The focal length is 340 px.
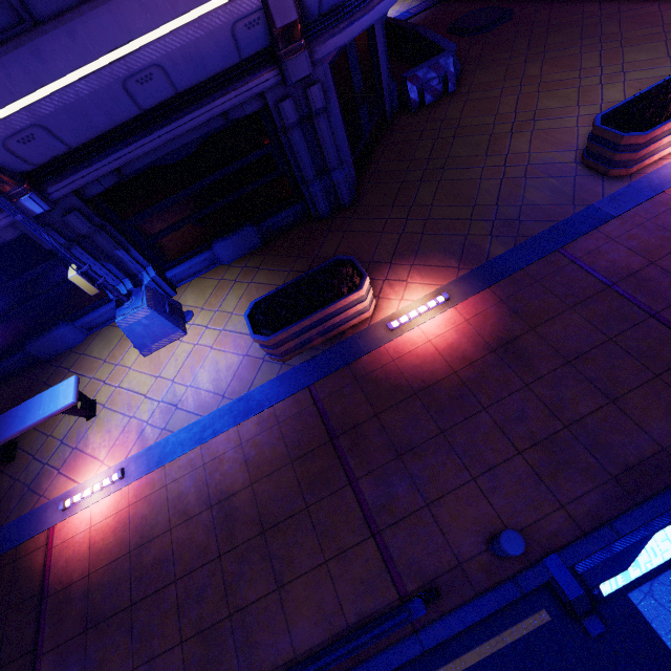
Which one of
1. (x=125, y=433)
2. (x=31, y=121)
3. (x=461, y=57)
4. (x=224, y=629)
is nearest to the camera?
(x=224, y=629)

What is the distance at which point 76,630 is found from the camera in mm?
4727

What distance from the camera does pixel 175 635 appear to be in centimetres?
436

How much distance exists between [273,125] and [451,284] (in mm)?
4789

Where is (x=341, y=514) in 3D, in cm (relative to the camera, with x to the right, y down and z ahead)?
(8, 245, 460)

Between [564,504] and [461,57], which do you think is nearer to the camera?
[564,504]

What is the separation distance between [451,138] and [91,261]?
8901 mm

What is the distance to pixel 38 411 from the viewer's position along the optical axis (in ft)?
20.6

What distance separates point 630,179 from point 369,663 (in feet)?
28.7

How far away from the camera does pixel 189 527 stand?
200 inches

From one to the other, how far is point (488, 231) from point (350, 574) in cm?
625

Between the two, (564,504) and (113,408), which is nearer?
(564,504)

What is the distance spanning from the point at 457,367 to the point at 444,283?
1739 millimetres

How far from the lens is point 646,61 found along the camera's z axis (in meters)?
8.11

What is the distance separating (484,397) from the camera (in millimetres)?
4906

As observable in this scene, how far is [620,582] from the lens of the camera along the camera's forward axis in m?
3.60

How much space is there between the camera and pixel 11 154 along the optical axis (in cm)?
472

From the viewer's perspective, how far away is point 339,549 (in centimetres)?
438

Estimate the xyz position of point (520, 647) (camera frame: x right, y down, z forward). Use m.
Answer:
(1.99, 3.35, 3.60)

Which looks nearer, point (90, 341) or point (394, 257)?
point (394, 257)

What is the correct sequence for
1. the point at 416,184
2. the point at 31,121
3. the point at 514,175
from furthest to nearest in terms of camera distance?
the point at 416,184 > the point at 514,175 > the point at 31,121

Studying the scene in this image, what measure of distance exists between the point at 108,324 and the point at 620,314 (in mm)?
10426

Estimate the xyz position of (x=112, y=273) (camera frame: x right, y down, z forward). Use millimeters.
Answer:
(-4890, -1369, 7363)
